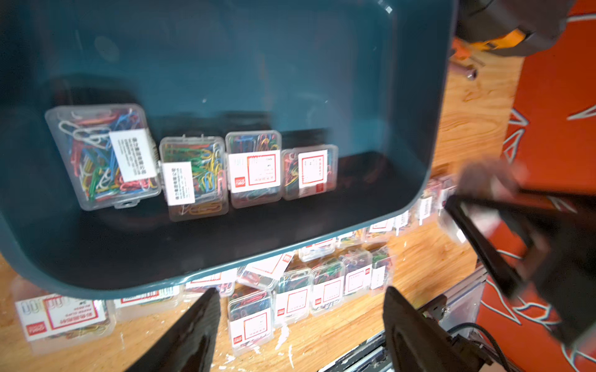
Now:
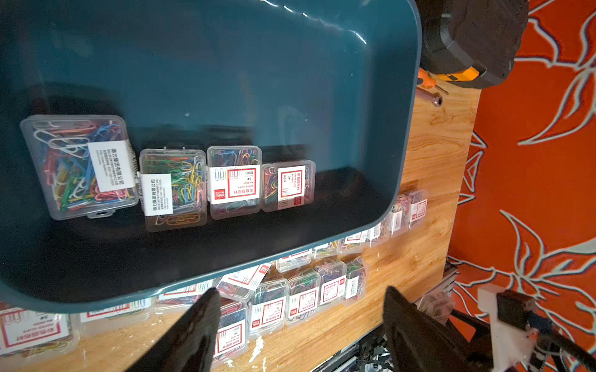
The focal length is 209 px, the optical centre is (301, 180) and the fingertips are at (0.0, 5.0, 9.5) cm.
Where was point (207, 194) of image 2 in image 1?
[227, 182]
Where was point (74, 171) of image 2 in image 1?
[99, 162]
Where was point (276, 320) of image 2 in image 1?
[300, 309]
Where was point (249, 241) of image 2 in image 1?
[271, 230]
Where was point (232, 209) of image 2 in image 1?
[253, 197]
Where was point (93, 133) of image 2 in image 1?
[114, 123]
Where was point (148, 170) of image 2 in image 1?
[169, 159]
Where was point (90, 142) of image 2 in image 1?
[112, 132]
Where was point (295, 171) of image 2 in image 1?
[317, 156]
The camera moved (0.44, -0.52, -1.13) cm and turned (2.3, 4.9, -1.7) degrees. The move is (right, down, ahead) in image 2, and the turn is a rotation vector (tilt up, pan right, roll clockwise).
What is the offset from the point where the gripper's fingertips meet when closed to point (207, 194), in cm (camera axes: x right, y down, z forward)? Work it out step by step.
In image 1: (227, 182)
Lens distortion: small
Corrected for the turn = (227, 182) rotated by (-2.3, -4.9, 1.7) degrees = (206, 188)
Parallax in y = 188 − 194 = -6 px, too small to triangulate
Estimated depth ≈ 20.5 cm
Right of the camera = (x − centre x) × depth ÷ focal length = (207 − 301) × 20.5 ÷ 209 = -9.2 cm
Down from the camera = (y − centre y) × depth ÷ focal length = (194 − 180) × 20.5 ÷ 209 = 1.4 cm
From the fingertips = (right, down, depth) − fingertips = (-9.2, 1.4, 20.5) − (0.0, 5.0, 9.5) = (-9.2, -3.6, 11.0) cm
Between the fingers? no
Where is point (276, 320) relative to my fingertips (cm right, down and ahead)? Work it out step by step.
In image 1: (300, 309)
Lens distortion: small
Corrected for the turn = (300, 309) rotated by (-2.3, -4.9, 1.7) degrees = (278, 321)
Parallax in x = 278 − 276 = 2 px, too small to triangulate
Estimated depth ≈ 28.4 cm
Right of the camera ≈ -3.4 cm
Down from the camera ≈ 17.9 cm
From the fingertips = (right, down, depth) − fingertips = (-3.4, 17.9, 28.4) − (0.0, 5.0, 9.5) = (-3.4, 12.9, 18.9) cm
Between the fingers? no
